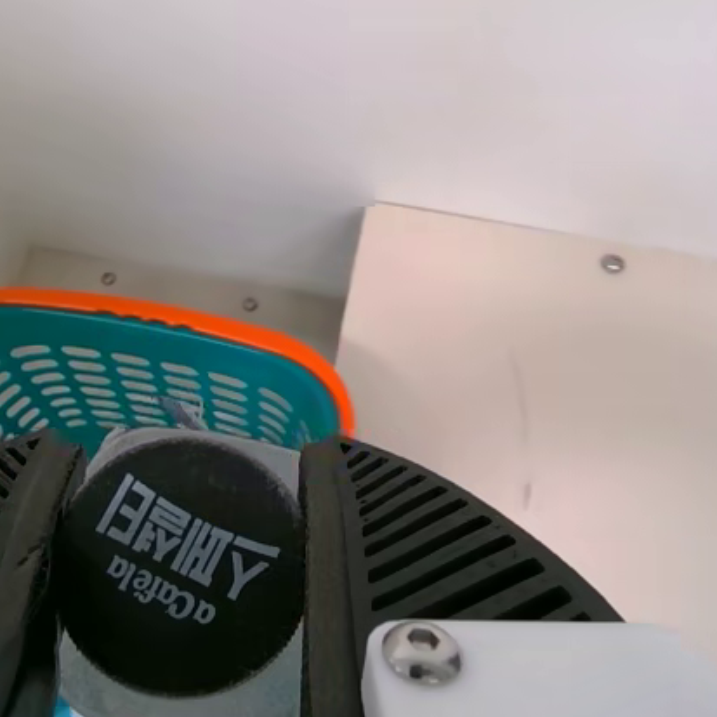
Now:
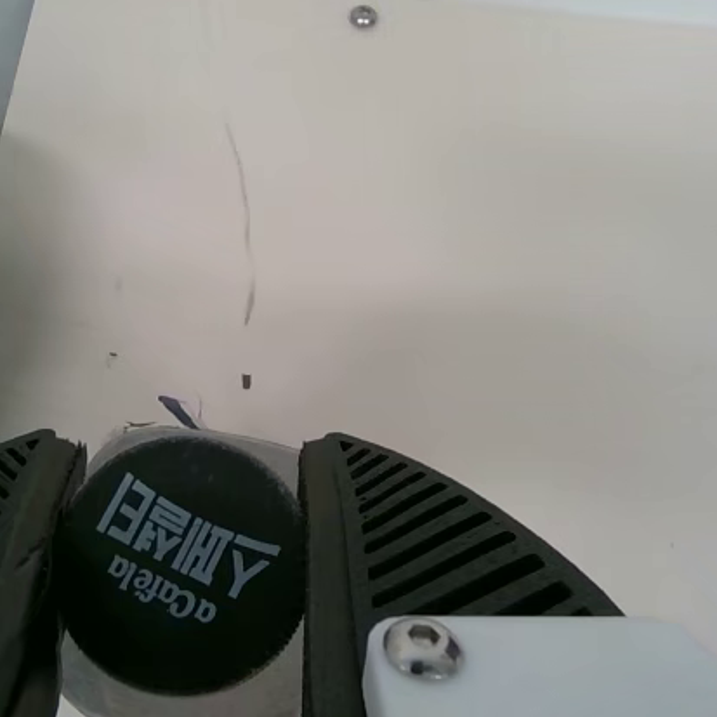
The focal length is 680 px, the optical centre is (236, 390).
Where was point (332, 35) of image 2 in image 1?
[588, 277]
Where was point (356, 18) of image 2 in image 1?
[607, 264]
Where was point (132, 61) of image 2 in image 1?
[435, 288]
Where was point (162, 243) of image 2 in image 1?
[460, 436]
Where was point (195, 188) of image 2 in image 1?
[484, 394]
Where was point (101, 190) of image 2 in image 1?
[414, 389]
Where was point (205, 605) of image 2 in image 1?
moved
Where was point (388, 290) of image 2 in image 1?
[633, 490]
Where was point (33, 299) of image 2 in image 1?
hidden
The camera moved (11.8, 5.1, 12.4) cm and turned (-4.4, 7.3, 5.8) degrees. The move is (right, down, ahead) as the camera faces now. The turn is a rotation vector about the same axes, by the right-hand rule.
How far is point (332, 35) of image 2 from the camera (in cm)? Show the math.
Match in image 1: (588, 277)
Lens distortion: small
Without the rotation = (588, 277) rotated by (4.4, -7.3, -5.8) degrees = (474, 201)
Disparity in y = 201 − 35 = 166 px
Pixels from centre = 201 − 390 = -189 px
Depth = (focal length × move down − pixels from centre × move ahead) / disparity = (680 × 5.1 − (-189) × 12.4) / 166 = (3468 − (-2343.6)) / 166 = 5811.6 / 166 = 35.0 cm
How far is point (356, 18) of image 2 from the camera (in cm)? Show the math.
Match in image 1: (607, 264)
Lens distortion: small
Without the rotation = (607, 264) rotated by (4.4, -7.3, -5.8) degrees = (491, 187)
Disparity in y = 187 − 18 = 169 px
Pixels from centre = 187 − 390 = -203 px
Depth = (focal length × move down − pixels from centre × move ahead) / disparity = (680 × 5.1 − (-203) × 12.4) / 169 = (3468 − (-2517.2)) / 169 = 5985.2 / 169 = 35.4 cm
